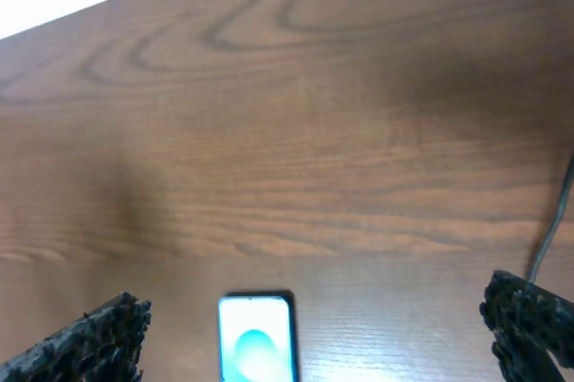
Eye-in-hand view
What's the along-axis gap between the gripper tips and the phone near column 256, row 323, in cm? Around 16.3 cm to go.
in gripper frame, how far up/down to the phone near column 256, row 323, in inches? You'd move 6.7 in down.
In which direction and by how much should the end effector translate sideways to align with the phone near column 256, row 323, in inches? Just about 1.6 in to the left.
